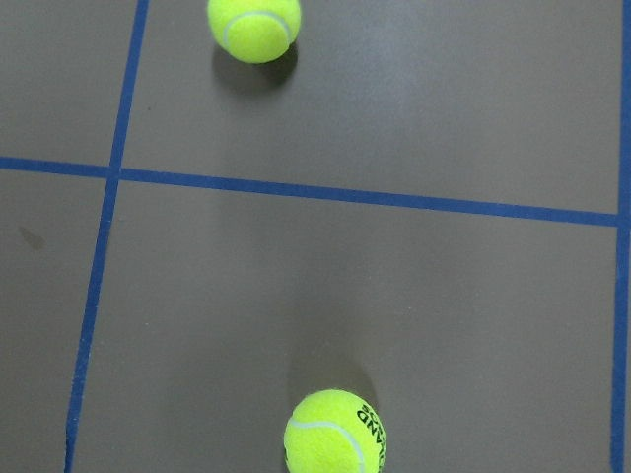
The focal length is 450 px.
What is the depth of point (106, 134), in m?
0.349
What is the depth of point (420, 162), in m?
0.338
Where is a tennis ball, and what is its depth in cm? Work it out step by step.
Location: (333, 433)
Edges: (285, 431), (384, 431)
Apparent span = 384 - 285 = 99 px
True span ≈ 6.0 cm
Depth = focal length × true span / apparent span = 450 × 6.0 / 99 = 27.3 cm
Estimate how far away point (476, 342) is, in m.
0.322
